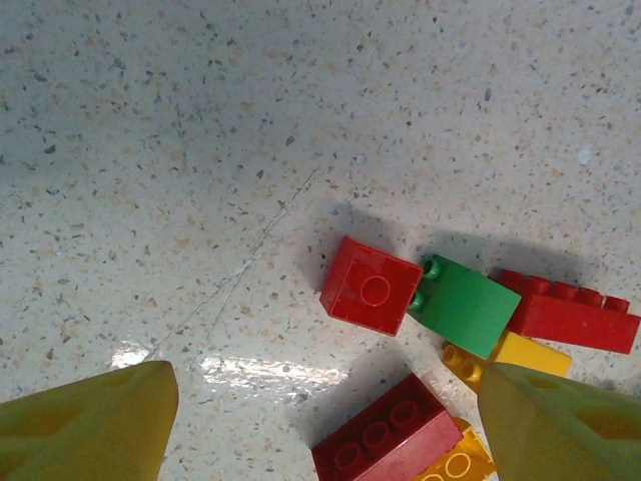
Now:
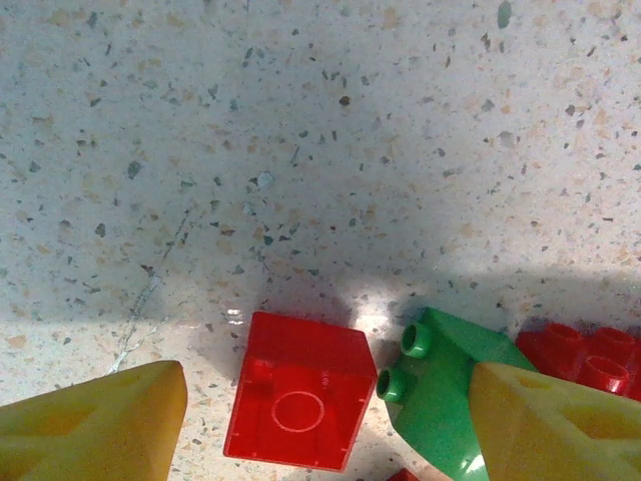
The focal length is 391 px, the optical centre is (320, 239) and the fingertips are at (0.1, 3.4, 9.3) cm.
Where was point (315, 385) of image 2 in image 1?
[387, 274]
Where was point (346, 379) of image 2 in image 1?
[405, 268]
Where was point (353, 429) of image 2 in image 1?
[405, 305]
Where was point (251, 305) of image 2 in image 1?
[337, 236]
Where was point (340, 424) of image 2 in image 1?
[397, 302]
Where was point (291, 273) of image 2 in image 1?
[365, 218]
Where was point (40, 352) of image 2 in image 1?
[195, 253]
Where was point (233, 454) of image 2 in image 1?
[336, 315]
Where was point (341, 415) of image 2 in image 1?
[399, 295]
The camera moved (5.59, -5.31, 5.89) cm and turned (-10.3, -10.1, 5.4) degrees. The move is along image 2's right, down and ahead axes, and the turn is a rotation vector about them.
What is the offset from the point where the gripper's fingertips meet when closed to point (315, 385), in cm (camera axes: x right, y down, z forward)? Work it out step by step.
In image 1: (387, 274)
Lens distortion: small
Without the rotation = (387, 274) rotated by (10.3, 10.1, -5.4) degrees = (461, 193)
Disparity in y = 193 - 385 = -192 px
Pixels from centre = 193 - 239 = -46 px
Depth = (focal length * move down - pixels from centre * move ahead) / disparity = (391 * (-5.31) - (-46) * 5.89) / (-192) = (-2076.21 - (-270.94)) / (-192) = -1805.27 / (-192) = 9.4 cm
Right of the camera = (x - centre x) * depth / focal length = (315 - 320) * 9.4 / 391 = -0.1 cm
Down from the camera = (y - centre y) * depth / focal length = (385 - 239) * 9.4 / 391 = 3.5 cm
Offset = (right, down, depth) - fingertips = (-0.1, 3.5, 9.4) - (0.1, 3.4, 9.3) = (-0.2, 0.1, 0.1) cm
Is that point where the fingertips would close? yes
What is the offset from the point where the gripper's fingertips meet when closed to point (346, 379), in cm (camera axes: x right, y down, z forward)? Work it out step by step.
In image 1: (405, 268)
Lens distortion: small
Without the rotation = (405, 268) rotated by (10.3, 10.1, -5.4) degrees = (481, 185)
Disparity in y = 185 - 379 = -194 px
Pixels from centre = 185 - 239 = -54 px
Depth = (focal length * move down - pixels from centre * move ahead) / disparity = (391 * (-5.31) - (-54) * 5.89) / (-194) = (-2076.21 - (-318.06)) / (-194) = -1758.15 / (-194) = 9.1 cm
Right of the camera = (x - centre x) * depth / focal length = (346 - 320) * 9.1 / 391 = 0.6 cm
Down from the camera = (y - centre y) * depth / focal length = (379 - 239) * 9.1 / 391 = 3.3 cm
Offset = (right, down, depth) - fingertips = (0.6, 3.3, 9.1) - (0.1, 3.4, 9.3) = (0.5, -0.1, -0.2) cm
Is that point where the fingertips would close? yes
